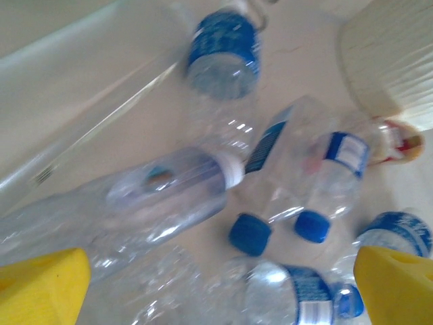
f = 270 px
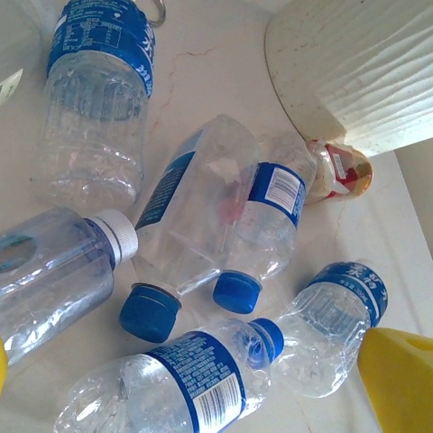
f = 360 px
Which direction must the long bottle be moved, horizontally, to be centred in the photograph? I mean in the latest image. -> Right.
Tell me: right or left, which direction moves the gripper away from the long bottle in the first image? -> Right.
